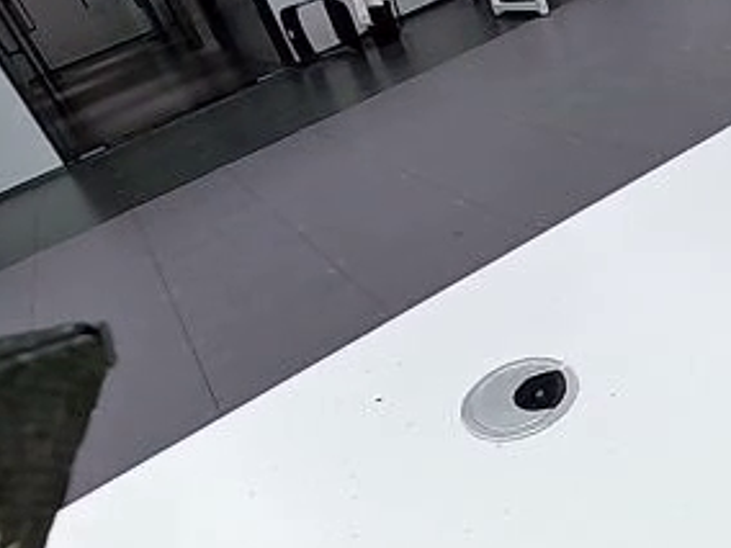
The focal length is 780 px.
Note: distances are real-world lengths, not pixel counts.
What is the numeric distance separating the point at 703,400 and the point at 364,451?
7.04 inches

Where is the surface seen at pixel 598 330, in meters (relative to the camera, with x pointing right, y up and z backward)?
(0.129, -0.031, -0.420)

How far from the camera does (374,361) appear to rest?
0.498 m

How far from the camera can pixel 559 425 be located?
14.19 inches

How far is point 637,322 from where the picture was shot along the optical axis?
409 millimetres

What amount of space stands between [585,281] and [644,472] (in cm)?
18.7

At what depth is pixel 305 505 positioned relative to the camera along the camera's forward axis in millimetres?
394

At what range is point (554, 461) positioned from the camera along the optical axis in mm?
339

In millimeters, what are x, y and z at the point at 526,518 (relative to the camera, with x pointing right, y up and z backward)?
(66, -103, -315)

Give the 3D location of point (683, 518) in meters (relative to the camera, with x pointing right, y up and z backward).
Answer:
(0.120, -0.094, -0.276)

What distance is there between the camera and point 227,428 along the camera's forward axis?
502 mm

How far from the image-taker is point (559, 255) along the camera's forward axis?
0.528 metres

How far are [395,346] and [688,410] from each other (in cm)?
22.0

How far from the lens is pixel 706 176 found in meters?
0.544

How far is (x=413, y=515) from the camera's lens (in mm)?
349
